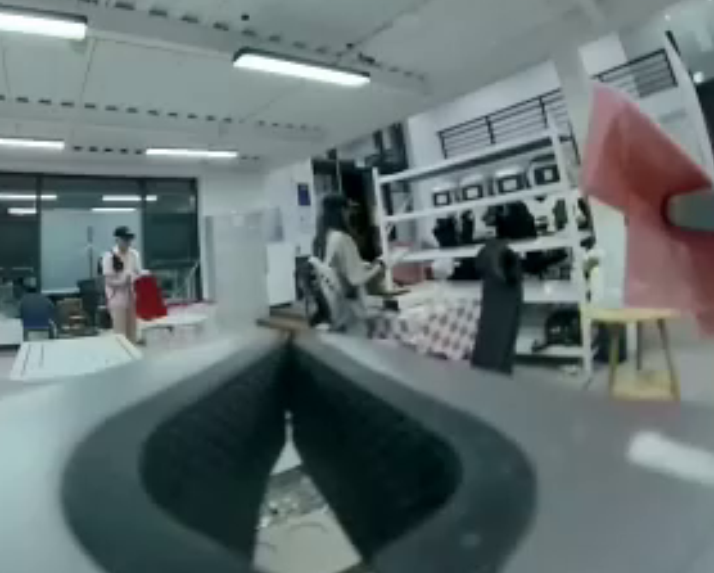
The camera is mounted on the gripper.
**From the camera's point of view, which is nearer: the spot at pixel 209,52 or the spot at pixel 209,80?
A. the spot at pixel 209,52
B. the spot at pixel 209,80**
A

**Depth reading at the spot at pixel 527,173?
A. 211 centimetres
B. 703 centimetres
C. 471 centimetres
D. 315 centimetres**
D

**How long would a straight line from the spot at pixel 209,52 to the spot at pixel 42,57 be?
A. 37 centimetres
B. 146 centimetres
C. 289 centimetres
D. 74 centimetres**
B

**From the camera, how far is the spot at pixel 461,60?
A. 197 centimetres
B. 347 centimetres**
B

